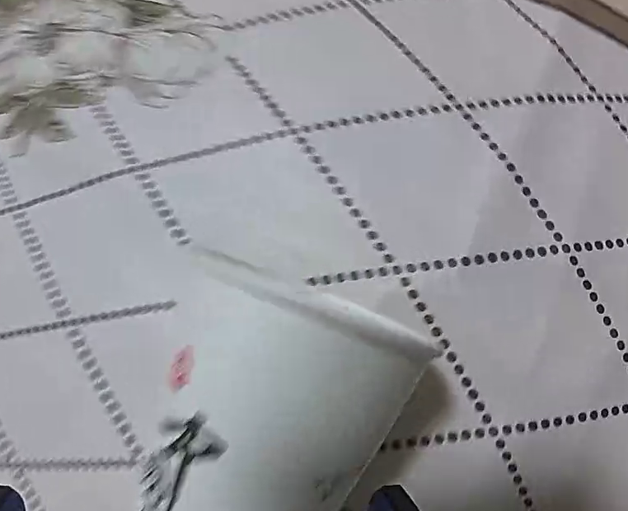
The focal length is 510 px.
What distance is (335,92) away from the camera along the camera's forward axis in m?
0.212

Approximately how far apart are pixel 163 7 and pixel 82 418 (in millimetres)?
209

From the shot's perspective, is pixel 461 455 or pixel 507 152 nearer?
pixel 461 455

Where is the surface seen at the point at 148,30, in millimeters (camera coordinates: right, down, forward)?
(-76, -119, 233)

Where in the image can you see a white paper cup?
[274,443]

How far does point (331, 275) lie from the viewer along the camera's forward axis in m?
0.195

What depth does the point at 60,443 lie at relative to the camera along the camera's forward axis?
0.631 ft

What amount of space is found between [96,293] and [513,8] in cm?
23.8

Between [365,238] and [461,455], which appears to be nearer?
[461,455]

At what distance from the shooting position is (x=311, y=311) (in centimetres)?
12.2

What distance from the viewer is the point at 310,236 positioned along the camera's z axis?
0.199 meters

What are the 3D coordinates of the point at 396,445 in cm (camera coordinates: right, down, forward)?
(3.3, 6.8, 17.8)

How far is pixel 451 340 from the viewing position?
18.5 cm

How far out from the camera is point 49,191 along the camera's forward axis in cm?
22.0

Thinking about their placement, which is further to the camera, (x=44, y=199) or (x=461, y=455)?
(x=44, y=199)

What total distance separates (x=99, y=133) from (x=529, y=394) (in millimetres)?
218

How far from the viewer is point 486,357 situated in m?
0.182

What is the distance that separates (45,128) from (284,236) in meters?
0.139
